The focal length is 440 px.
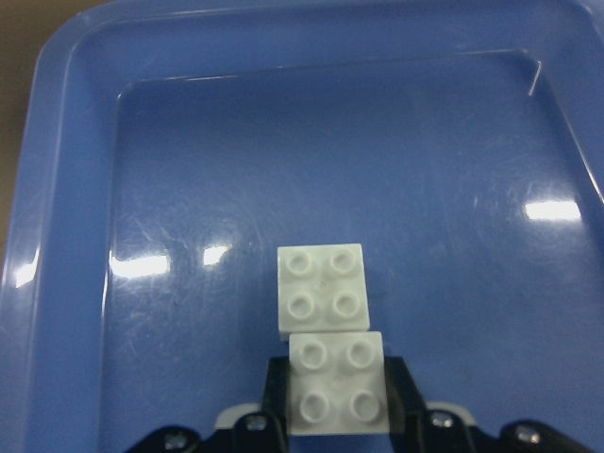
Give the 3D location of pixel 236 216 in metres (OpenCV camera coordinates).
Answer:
(-0.031, -0.003, 0.191)

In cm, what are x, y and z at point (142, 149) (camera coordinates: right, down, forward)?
(-7.7, -3.5, 20.5)

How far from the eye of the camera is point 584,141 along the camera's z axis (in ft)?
0.668

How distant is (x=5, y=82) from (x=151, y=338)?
0.518 ft

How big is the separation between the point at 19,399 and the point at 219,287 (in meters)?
0.075

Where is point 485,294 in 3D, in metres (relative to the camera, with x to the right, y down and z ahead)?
(0.072, 0.029, 0.177)

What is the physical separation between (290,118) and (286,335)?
10.8 centimetres

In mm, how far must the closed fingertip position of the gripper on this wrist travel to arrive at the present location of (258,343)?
34

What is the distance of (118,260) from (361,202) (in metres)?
0.107

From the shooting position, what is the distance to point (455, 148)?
20.6 centimetres

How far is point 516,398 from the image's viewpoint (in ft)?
0.528

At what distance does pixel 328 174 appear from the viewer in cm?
20.0

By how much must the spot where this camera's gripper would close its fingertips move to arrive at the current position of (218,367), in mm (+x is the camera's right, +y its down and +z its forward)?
(-45, -5, 5)

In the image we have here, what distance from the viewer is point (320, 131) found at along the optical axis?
8.26 inches

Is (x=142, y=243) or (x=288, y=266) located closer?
(x=288, y=266)

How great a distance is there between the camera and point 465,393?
0.162m

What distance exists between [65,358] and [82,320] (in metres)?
0.016

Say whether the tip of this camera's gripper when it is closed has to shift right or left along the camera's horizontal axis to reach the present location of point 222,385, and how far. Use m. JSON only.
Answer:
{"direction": "left", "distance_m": 0.043}

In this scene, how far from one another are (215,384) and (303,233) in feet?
0.227

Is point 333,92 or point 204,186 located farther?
point 333,92

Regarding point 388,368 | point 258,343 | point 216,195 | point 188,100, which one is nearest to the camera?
point 388,368

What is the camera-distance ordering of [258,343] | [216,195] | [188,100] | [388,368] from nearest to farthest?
[388,368], [258,343], [216,195], [188,100]

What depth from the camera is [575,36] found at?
0.678 ft

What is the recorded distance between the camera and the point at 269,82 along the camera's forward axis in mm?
222

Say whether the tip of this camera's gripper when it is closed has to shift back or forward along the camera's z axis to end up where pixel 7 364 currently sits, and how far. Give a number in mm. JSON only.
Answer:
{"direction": "back", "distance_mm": 24}

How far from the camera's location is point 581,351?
0.168 meters

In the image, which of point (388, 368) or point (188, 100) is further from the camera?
point (188, 100)
